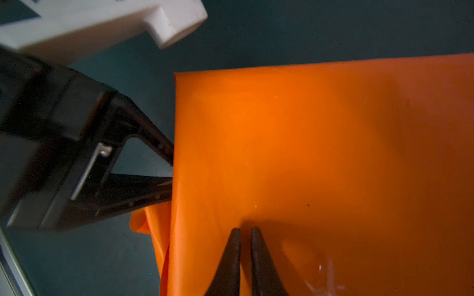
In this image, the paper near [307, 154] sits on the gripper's right.
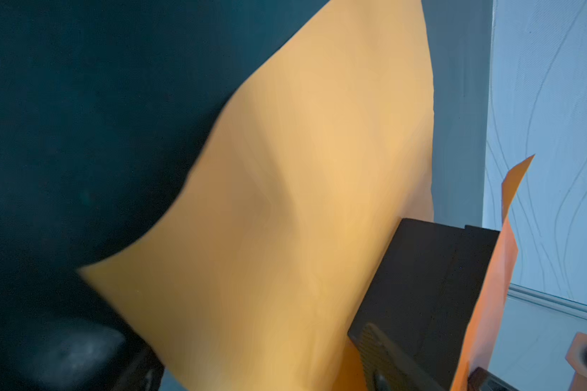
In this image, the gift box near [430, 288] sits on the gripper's right.
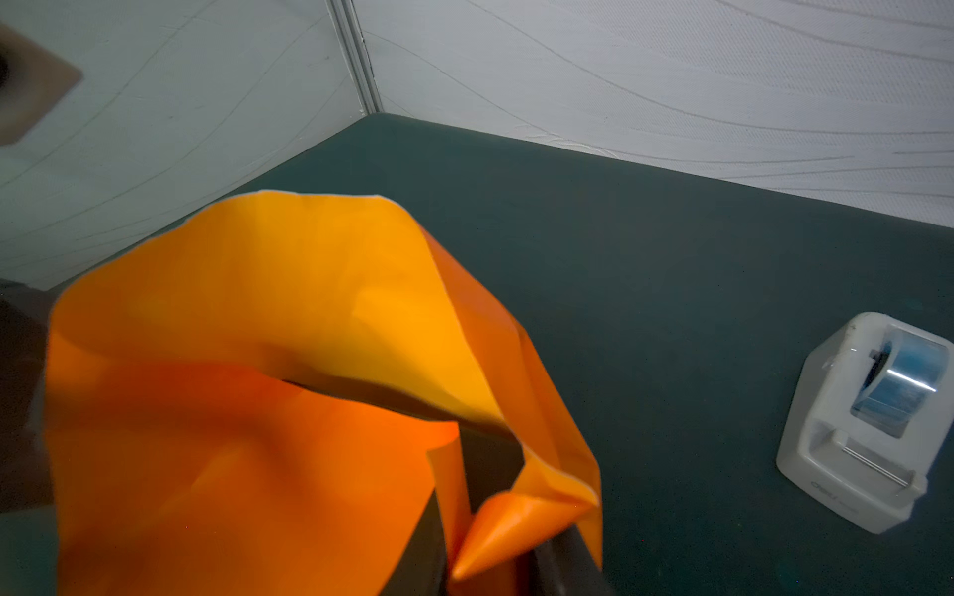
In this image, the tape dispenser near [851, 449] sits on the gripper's right.
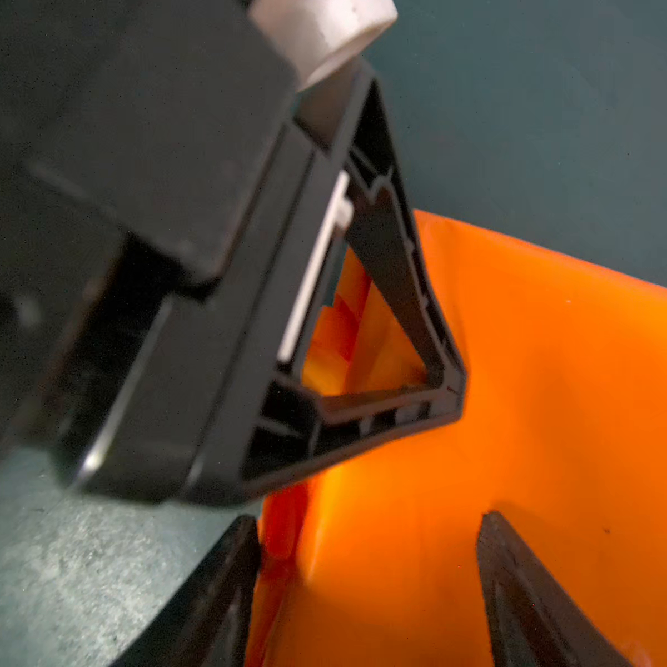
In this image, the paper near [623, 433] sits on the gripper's right.
